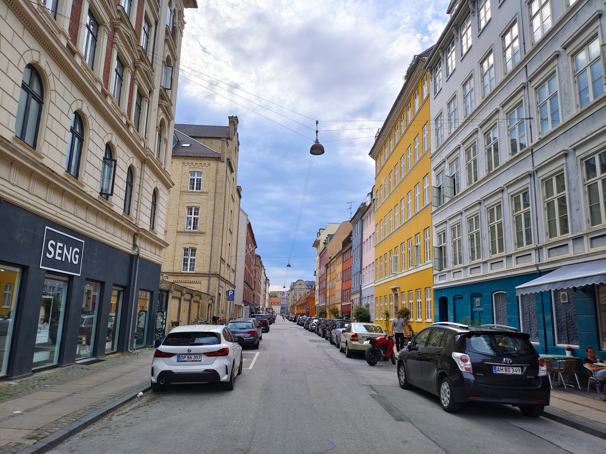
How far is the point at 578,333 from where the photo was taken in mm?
12188

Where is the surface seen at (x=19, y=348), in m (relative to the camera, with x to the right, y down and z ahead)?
(-6.36, 2.73, 10.12)

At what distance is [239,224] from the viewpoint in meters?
70.9

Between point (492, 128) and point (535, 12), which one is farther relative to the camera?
point (492, 128)

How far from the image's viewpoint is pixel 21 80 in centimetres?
998

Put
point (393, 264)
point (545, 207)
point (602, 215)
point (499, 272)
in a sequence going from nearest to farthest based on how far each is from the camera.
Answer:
point (602, 215)
point (545, 207)
point (499, 272)
point (393, 264)

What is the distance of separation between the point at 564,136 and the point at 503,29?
22.5ft

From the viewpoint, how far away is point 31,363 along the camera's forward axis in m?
10.8

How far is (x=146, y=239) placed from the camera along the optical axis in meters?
19.5

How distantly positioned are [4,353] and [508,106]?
692 inches

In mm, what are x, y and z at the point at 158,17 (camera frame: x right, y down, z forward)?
(-6545, -9468, 20453)

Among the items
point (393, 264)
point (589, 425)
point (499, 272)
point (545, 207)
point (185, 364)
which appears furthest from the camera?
point (393, 264)

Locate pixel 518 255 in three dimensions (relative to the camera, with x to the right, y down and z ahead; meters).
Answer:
(7.58, 1.02, 15.95)

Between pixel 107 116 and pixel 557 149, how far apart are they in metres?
14.3

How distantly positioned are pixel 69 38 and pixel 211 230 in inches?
1191

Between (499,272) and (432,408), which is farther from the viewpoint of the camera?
(499,272)

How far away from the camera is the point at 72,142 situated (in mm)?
12961

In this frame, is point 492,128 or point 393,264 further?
point 393,264

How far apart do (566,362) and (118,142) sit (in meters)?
15.5

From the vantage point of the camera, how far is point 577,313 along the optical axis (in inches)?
480

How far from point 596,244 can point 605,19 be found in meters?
5.87

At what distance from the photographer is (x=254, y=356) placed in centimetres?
1864

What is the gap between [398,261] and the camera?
3362 cm
